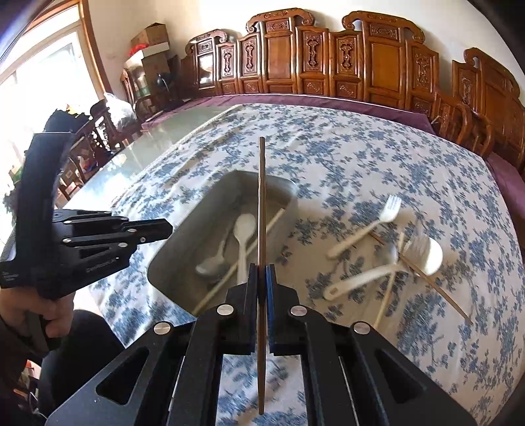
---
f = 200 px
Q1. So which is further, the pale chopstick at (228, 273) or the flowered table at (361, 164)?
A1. flowered table

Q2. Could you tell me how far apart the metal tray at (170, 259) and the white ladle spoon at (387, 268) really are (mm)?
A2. 269

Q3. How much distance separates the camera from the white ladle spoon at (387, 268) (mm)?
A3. 197

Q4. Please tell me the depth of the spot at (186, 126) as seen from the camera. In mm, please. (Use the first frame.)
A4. 684

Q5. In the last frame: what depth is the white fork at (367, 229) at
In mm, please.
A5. 254

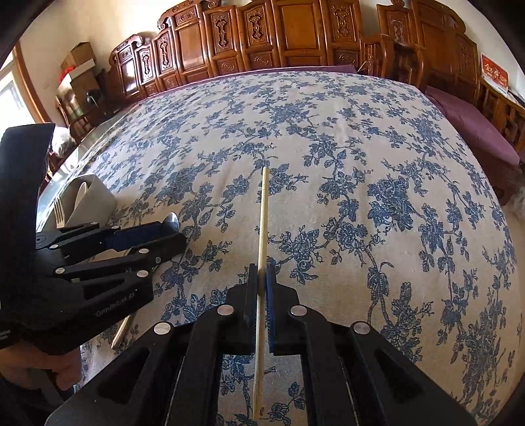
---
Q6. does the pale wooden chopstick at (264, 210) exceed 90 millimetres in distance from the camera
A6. Yes.

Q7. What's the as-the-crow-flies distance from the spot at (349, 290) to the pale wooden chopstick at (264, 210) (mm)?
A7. 86

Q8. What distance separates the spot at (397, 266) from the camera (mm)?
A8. 126

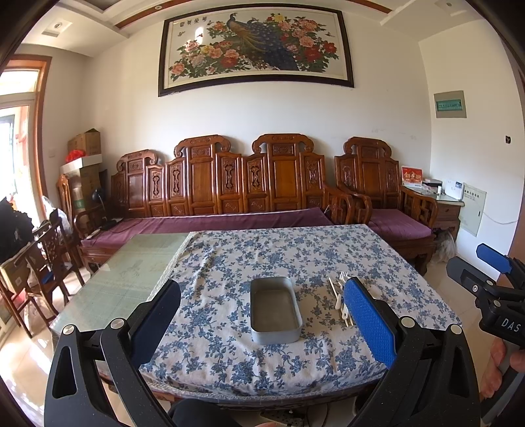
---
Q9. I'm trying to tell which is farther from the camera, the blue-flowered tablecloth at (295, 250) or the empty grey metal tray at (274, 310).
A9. blue-flowered tablecloth

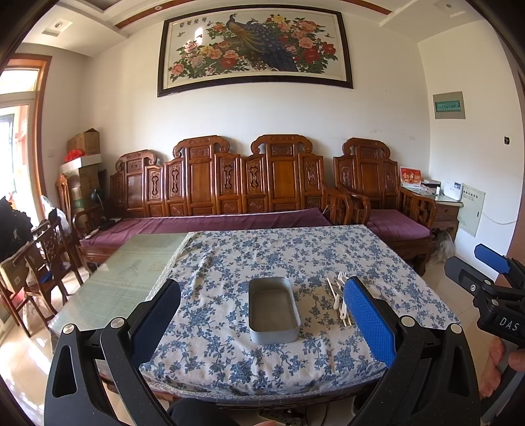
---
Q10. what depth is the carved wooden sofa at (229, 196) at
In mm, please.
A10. 1688

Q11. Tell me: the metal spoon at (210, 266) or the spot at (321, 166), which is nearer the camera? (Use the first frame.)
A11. metal spoon at (210, 266)

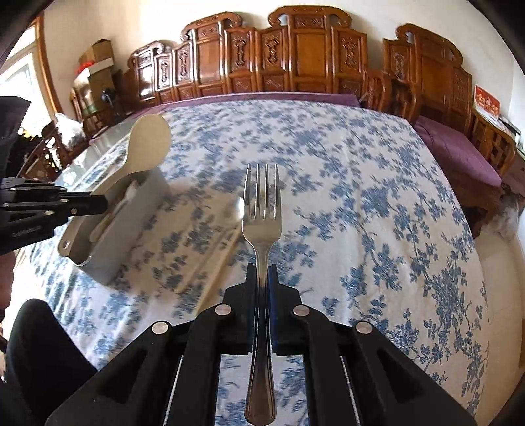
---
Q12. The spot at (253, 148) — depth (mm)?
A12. 385

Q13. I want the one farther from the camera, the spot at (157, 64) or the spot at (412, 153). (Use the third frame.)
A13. spot at (412, 153)

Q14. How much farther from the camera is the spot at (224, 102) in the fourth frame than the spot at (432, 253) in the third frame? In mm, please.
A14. 327

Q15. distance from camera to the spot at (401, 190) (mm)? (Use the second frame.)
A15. 164

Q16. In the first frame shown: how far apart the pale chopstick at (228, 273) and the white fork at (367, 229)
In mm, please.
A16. 198

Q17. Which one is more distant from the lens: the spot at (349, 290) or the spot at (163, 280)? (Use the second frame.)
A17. spot at (163, 280)

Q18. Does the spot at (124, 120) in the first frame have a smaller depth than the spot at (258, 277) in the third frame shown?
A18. No.

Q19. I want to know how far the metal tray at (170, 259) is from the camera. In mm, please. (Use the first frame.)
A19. 244

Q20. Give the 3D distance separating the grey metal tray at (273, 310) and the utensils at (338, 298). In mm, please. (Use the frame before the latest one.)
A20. 193

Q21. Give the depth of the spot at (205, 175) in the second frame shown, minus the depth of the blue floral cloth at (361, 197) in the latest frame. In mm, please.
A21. -47

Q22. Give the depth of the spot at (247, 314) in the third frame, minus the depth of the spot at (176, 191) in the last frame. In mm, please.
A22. 201

